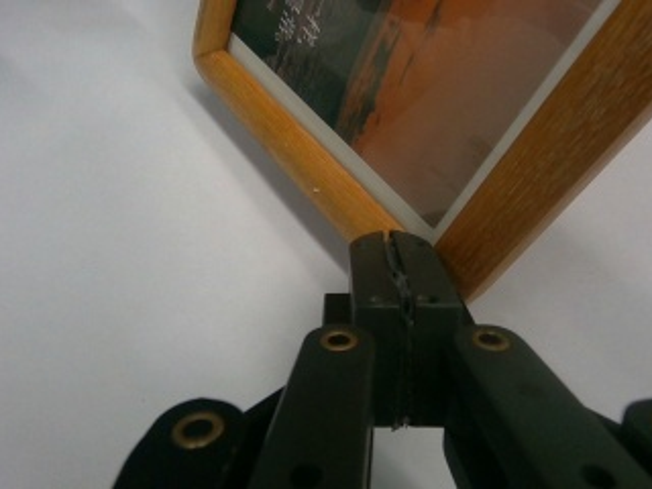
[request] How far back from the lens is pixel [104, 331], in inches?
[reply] ~4.5 inches
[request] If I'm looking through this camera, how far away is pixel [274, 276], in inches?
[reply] ~4.9 inches
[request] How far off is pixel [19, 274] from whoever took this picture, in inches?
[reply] ~4.8 inches
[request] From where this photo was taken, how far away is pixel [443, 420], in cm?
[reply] ~7.2 centimeters
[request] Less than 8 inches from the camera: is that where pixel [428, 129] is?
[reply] yes
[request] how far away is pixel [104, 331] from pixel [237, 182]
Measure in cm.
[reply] ~5.6 centimeters
